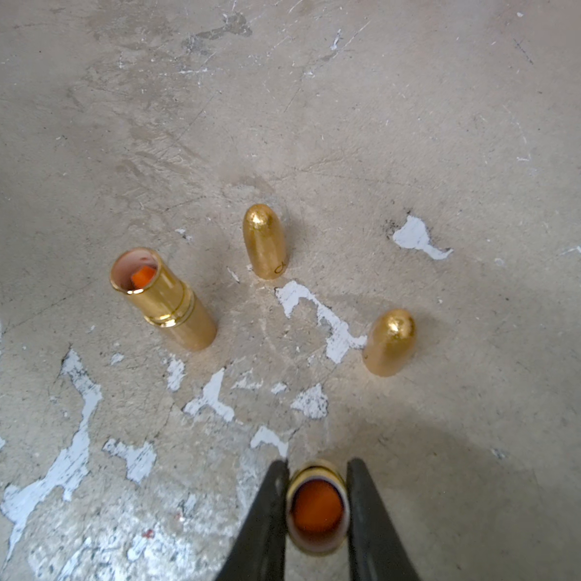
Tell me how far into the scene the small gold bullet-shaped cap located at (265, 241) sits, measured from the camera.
146 millimeters
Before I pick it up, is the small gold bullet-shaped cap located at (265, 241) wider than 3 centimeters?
no
